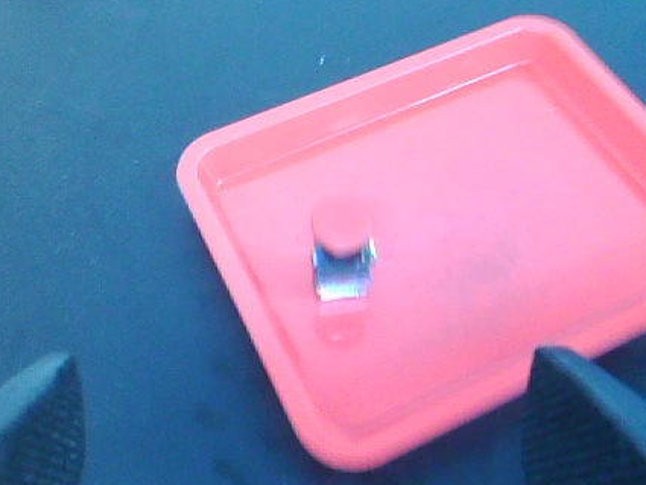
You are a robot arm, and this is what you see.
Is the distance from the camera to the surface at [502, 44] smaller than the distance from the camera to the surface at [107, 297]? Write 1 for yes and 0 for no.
0

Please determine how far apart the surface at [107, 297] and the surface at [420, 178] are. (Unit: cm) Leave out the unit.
23.8

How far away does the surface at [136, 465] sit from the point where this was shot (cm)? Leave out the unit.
44.5

